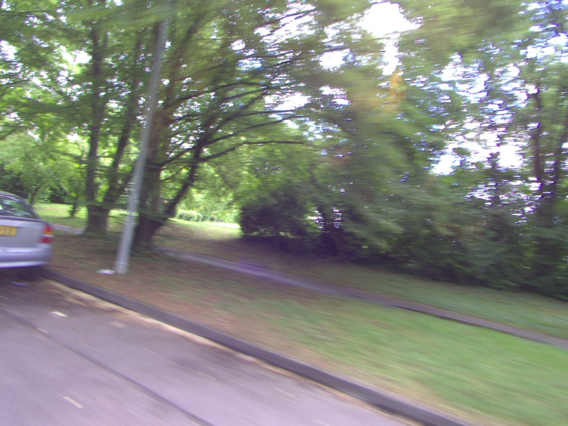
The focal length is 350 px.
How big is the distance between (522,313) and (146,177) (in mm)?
10511

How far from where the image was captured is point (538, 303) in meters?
11.1

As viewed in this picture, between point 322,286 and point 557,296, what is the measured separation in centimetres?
842

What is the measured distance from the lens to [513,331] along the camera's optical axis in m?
7.64

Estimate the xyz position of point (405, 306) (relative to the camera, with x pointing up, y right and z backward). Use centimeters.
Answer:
(-223, 300, -863)

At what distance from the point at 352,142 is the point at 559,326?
7.66 meters

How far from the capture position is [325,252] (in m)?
16.8

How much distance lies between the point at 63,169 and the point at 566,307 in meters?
23.5

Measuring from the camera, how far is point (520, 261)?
13.4m

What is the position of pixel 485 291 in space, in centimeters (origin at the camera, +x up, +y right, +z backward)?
(-260, 687, -1203)

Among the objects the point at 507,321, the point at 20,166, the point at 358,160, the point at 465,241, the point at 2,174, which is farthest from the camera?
the point at 2,174

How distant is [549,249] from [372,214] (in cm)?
1011

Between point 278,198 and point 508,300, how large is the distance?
1024cm

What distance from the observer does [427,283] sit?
12.4 m

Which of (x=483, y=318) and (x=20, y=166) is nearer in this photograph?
(x=483, y=318)

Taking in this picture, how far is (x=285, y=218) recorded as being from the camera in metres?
16.2

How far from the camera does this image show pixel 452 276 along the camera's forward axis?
41.7ft

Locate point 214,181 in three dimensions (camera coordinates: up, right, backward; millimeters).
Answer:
(1793, -4150, -20970)

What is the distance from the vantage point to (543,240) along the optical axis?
12965 mm

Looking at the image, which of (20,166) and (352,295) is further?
(20,166)

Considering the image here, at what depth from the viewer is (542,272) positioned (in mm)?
12885

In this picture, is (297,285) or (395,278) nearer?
(297,285)

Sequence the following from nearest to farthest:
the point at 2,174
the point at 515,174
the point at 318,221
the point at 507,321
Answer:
1. the point at 507,321
2. the point at 515,174
3. the point at 318,221
4. the point at 2,174
